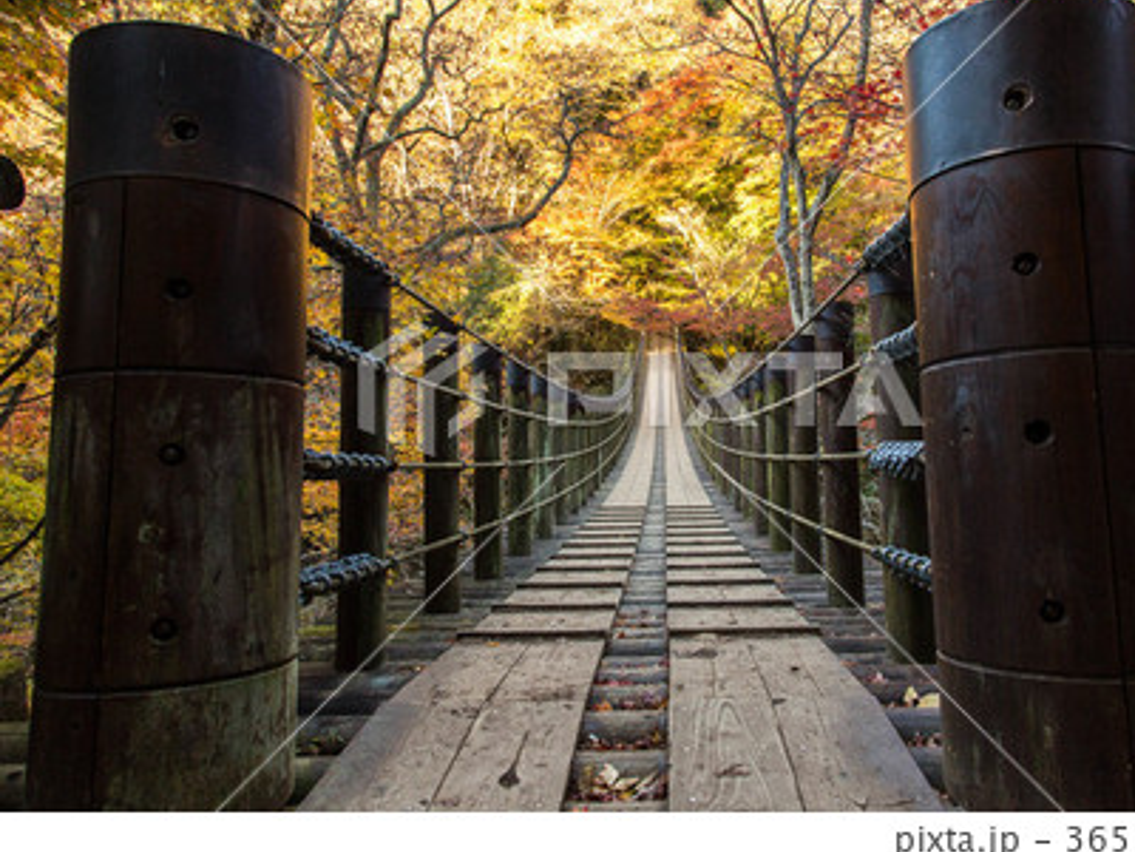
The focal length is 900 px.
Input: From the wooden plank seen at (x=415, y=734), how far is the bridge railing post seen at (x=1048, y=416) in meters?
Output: 1.22 m.
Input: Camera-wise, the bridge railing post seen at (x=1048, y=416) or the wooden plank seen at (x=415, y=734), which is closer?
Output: The bridge railing post.
